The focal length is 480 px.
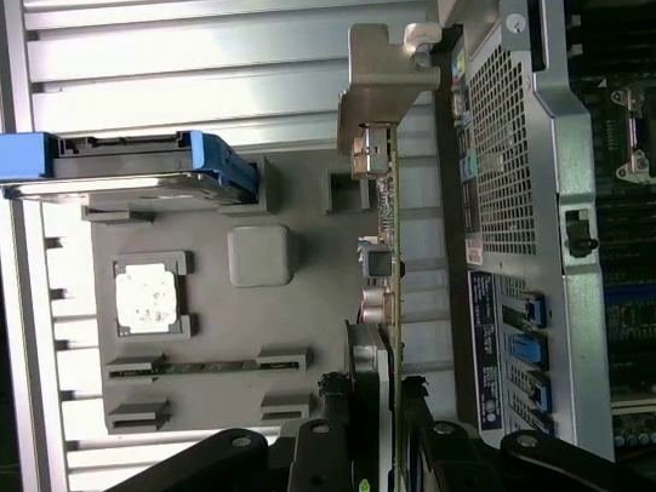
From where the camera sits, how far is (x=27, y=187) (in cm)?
21.8

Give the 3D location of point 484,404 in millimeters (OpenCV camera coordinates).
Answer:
(116, 117, 346)

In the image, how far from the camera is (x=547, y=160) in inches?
7.94

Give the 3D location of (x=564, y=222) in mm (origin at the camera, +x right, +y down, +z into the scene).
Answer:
(99, -10, 196)

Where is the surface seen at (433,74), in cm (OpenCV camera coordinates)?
(2.7, -4.5, 12.3)

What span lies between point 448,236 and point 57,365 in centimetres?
31.8

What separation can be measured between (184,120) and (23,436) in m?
0.279

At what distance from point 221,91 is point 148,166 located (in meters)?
0.177

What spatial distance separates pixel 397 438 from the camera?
0.441ft

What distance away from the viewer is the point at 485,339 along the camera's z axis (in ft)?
1.138

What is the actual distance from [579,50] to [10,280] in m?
0.453

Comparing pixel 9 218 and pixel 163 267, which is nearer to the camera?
pixel 163 267

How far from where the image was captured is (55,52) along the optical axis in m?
0.376

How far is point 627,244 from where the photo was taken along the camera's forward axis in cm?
33.9

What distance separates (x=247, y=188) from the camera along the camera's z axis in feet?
0.972

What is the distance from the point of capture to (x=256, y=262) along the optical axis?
0.222 metres

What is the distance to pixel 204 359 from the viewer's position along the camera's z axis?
0.365 metres

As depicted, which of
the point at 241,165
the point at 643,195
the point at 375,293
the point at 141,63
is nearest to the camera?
the point at 375,293

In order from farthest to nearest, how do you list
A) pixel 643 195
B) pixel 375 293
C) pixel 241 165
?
pixel 643 195
pixel 241 165
pixel 375 293

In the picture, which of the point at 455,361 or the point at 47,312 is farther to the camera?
the point at 47,312

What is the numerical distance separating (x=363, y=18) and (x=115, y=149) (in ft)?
0.762

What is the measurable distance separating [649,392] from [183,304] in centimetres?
35.2
